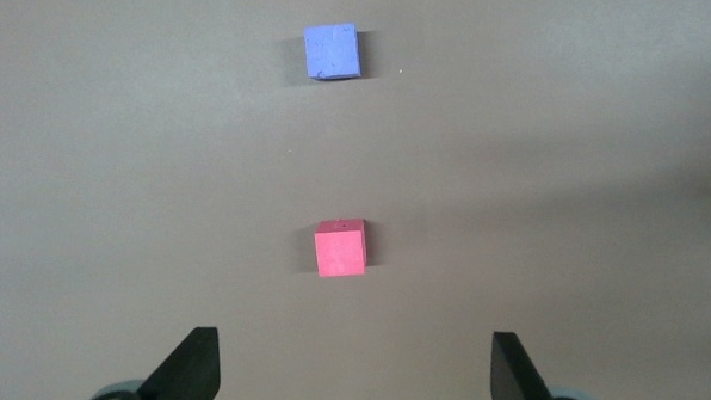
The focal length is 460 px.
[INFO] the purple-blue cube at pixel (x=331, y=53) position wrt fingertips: Left: 5.5 centimeters; up: 18.2 centimeters; forward: 40.4 centimeters.
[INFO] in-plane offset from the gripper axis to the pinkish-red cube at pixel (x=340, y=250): Left: 4.8 centimeters; down: 6.1 centimeters.
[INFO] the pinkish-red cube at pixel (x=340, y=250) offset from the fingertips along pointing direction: 42.4 centimeters.
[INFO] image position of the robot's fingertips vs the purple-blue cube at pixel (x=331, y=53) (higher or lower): Lower.
